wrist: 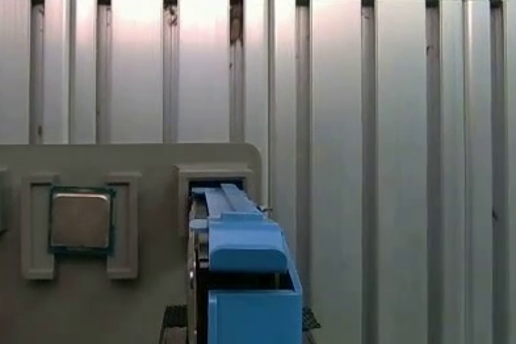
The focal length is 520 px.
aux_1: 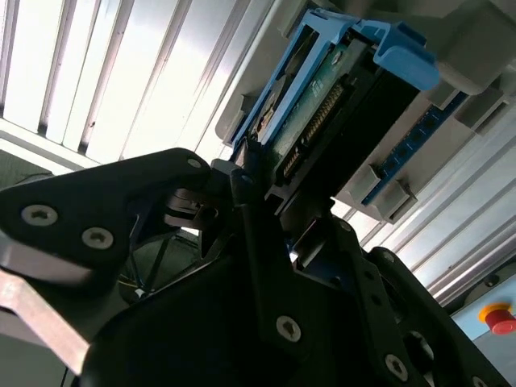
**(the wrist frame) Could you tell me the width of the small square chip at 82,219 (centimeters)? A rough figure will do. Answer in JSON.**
{"estimate_cm": 3}

